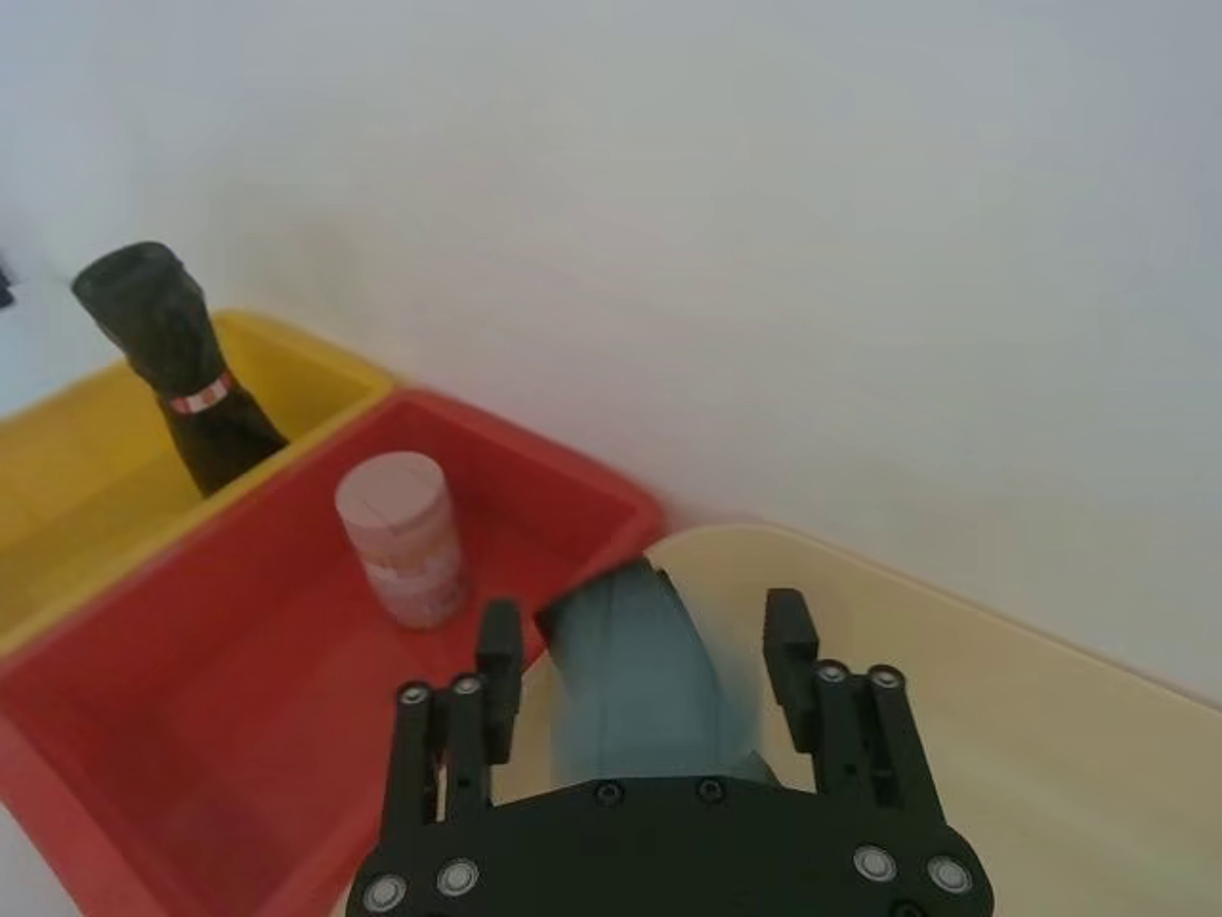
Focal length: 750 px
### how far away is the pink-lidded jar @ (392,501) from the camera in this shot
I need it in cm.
Estimated at 33.5 cm.

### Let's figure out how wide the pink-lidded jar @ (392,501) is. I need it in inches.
It measures about 1.8 in.

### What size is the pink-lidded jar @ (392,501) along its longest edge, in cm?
Somewhere around 8.7 cm.

